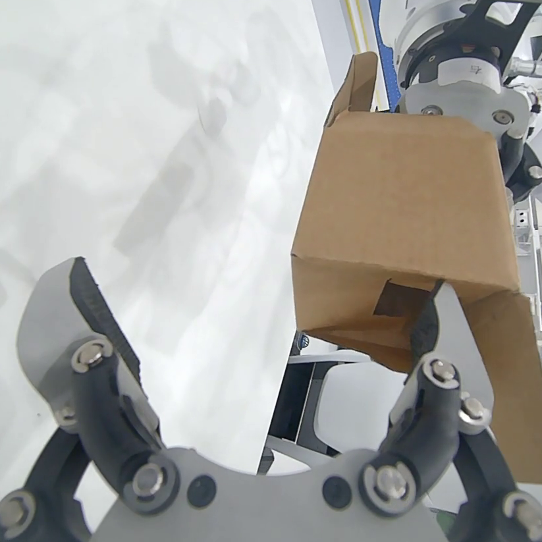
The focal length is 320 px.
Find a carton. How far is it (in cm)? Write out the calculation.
Location: (407, 207)
Edge pixels: (296, 307), (515, 257)
Size in pixels = √((515 - 296)² + (307 - 257)²) = 225 px
Real size ≈ 8.9 cm
Distance = focal length × real size / size in pixels = 320 × 8.9 / 225 = 12.7 cm
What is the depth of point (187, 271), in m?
0.261
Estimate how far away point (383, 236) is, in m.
0.120
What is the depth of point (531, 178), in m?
0.163
